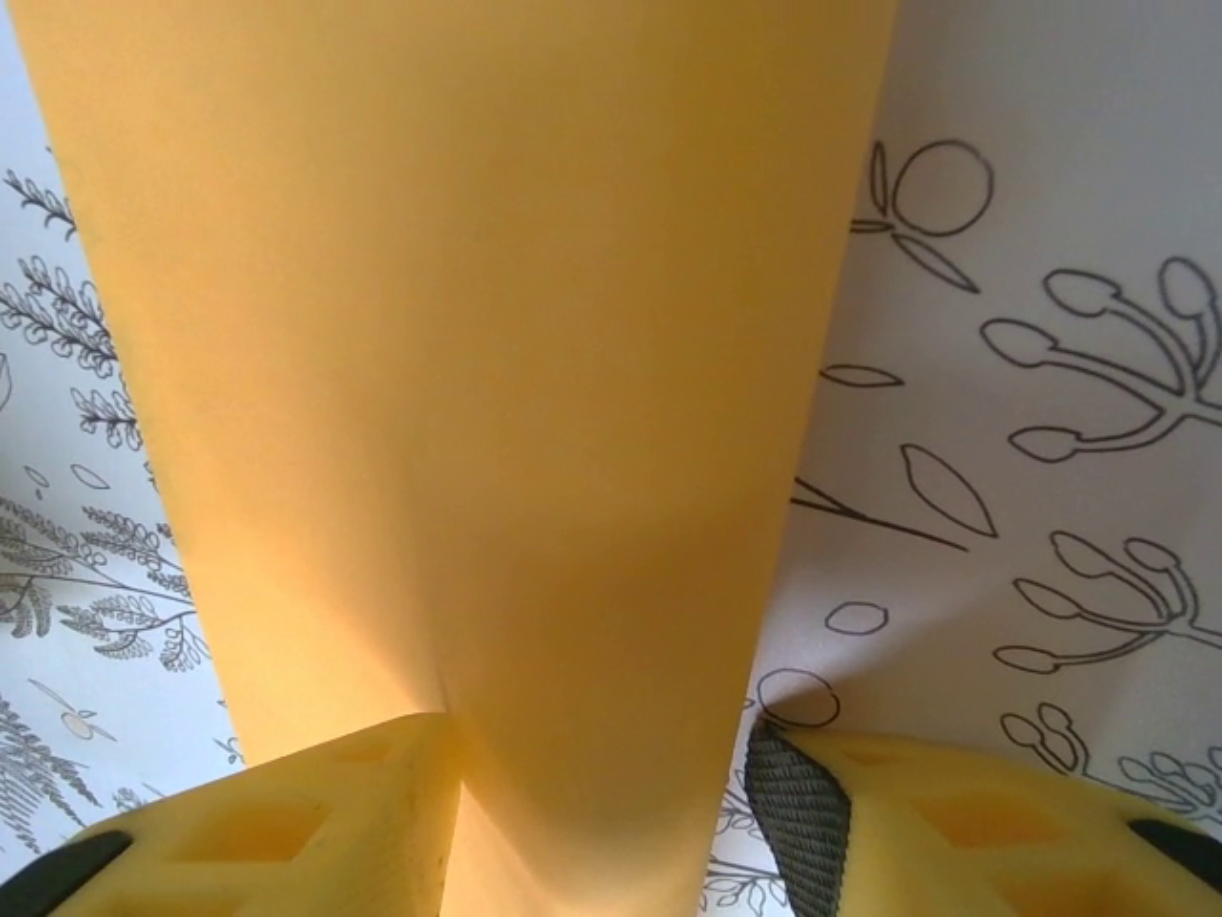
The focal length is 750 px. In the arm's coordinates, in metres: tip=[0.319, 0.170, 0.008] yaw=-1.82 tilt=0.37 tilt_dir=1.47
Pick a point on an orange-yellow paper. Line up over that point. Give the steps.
Orange-yellow paper: at (468, 276)
Where the gripper would land: (626, 742)
Offset right in the picture ≈ -0.015 m
Offset up in the picture ≈ 0.058 m
Picture right, in the arm's axes = (cos(yaw), sin(yaw)) = (cos(-1.82), sin(-1.82)) = (-0.247, -0.969)
Picture up, in the arm's axes = (-sin(yaw), cos(yaw)) = (0.969, -0.247)
Move = offset right × picture right + offset up × picture up = -0.015 × (-0.247, -0.969) + 0.058 × (0.969, -0.247) = (0.060, 0.000) m
New position = tip + move = (0.319, 0.170) + (0.060, 0.000) = (0.379, 0.170) m
Length of the move = √(0.060² + 0.000²) = 0.060 m
Lined up to begin with (within 0.02 m)? 0.060 ≥ 0.02, so no
